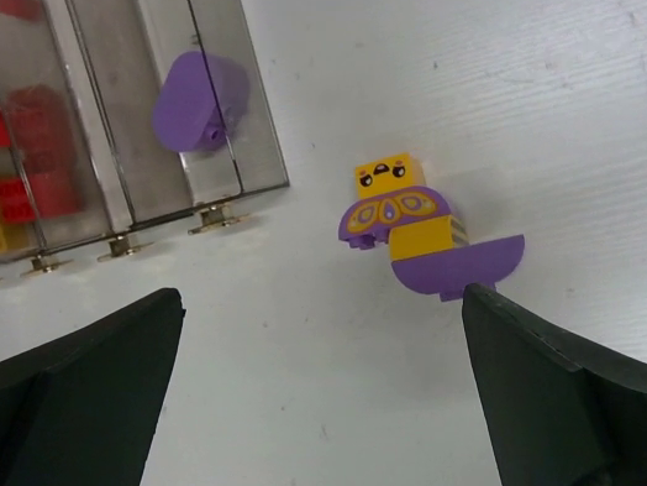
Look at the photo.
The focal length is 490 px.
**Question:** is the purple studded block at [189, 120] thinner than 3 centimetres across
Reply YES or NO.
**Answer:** NO

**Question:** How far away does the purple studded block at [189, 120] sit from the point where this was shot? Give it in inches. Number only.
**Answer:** 11.8

